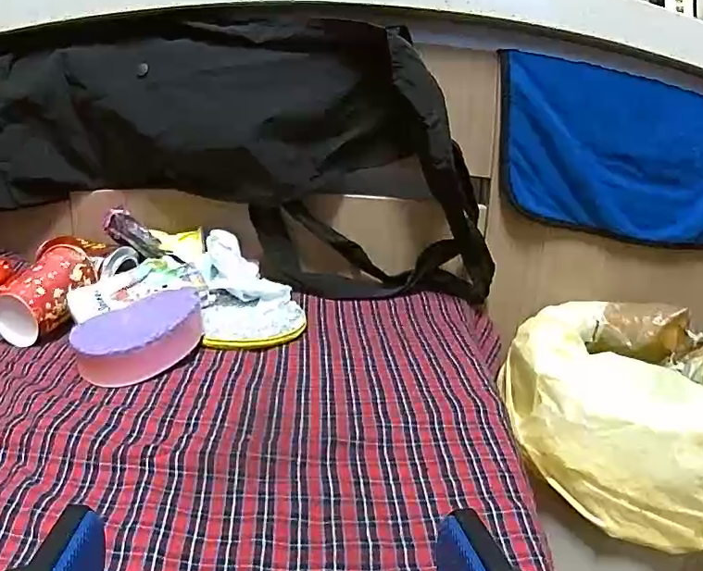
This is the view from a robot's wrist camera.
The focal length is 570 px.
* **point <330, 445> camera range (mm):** 324
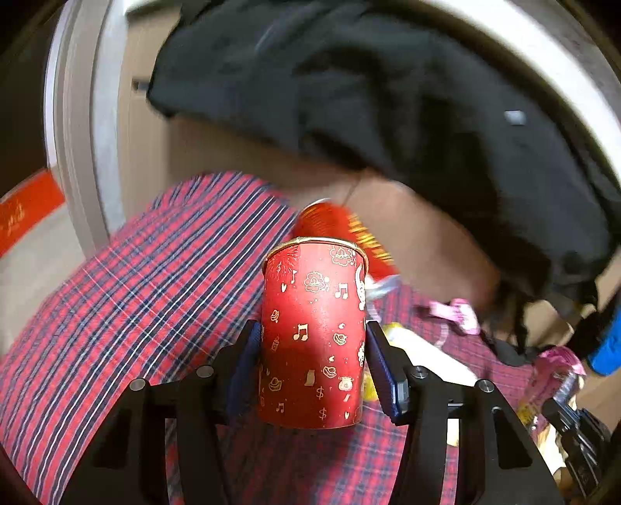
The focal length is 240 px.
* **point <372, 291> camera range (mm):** 183
